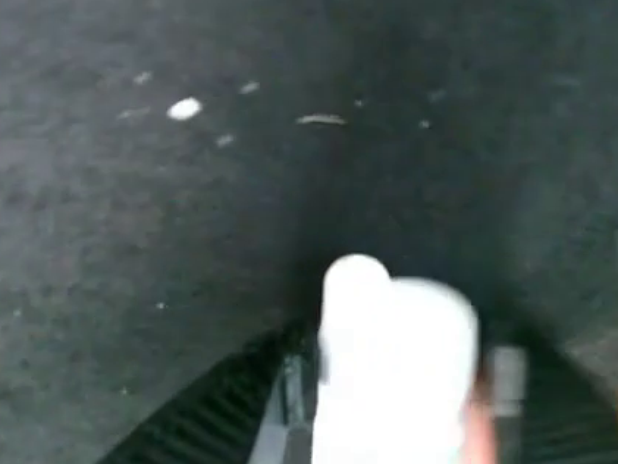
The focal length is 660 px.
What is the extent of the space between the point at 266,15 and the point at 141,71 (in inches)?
0.91

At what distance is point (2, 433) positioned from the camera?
15.9 cm

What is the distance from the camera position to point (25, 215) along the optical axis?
0.129 meters

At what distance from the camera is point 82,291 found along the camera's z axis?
13.6cm

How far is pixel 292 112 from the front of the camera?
0.367 ft

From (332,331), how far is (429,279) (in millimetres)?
22

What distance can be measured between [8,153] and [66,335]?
0.040 metres

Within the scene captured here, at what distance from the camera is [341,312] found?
0.421ft

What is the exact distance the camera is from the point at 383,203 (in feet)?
0.386

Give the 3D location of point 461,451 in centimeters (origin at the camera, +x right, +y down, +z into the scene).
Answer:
(3.0, 4.3, 12.8)

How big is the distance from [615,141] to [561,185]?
0.037 feet

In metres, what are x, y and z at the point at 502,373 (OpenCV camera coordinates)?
(0.032, 0.024, 0.108)

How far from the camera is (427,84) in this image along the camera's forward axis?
4.18 inches

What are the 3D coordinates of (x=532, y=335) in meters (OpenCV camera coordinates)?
(0.044, 0.020, 0.127)

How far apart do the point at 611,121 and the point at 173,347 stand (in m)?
0.095

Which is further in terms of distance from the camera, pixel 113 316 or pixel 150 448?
pixel 113 316

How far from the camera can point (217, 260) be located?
5.05 inches

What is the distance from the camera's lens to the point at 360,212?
0.391 feet

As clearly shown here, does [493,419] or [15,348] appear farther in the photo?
[15,348]
